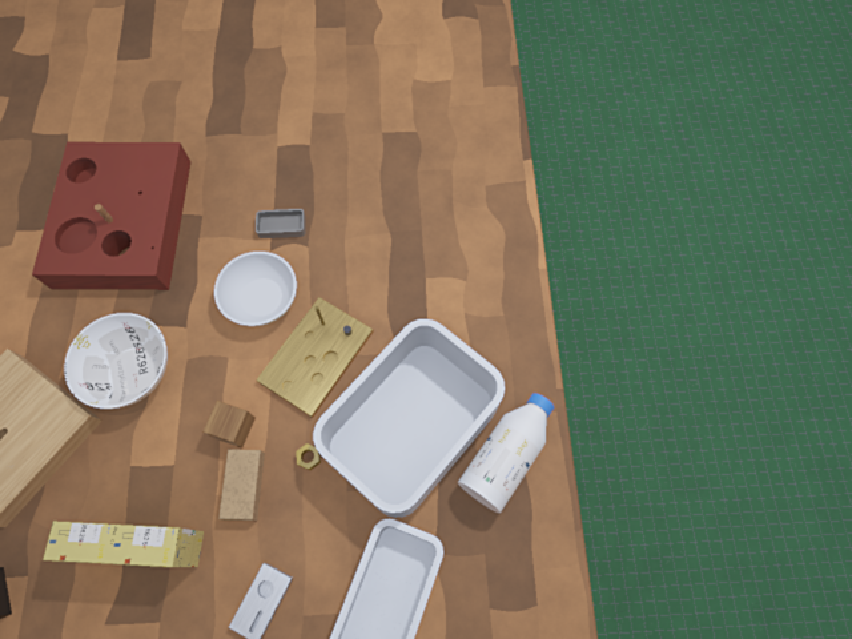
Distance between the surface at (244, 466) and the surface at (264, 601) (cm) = 14.5
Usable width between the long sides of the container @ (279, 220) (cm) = 3.0
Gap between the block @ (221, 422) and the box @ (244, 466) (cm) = 0.5
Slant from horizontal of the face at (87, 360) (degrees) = 59
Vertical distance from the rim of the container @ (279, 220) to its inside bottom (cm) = 1.3
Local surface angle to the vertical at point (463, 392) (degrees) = 90
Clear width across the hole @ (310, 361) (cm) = 1.5
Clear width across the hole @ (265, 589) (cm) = 1.8
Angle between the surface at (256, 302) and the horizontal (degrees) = 0
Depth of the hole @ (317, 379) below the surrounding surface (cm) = 0.6
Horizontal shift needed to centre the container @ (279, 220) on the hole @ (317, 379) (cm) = 23.0
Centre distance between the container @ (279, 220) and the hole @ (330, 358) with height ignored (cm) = 21.0
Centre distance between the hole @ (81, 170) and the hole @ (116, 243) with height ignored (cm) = 13.0
